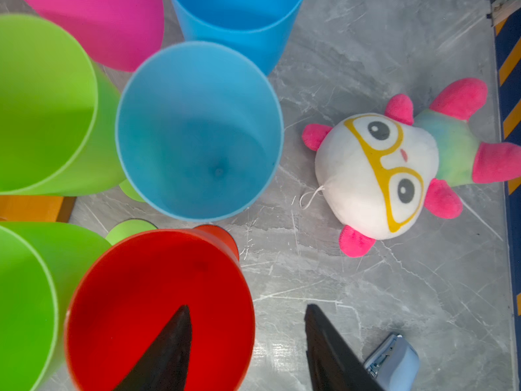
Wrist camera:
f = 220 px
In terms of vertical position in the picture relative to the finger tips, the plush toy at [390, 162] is further up.
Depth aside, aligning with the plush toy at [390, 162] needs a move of 0.134 m to the right and 0.017 m up.
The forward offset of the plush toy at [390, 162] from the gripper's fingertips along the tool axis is 0.130 m.
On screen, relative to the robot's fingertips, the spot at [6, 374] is lower.
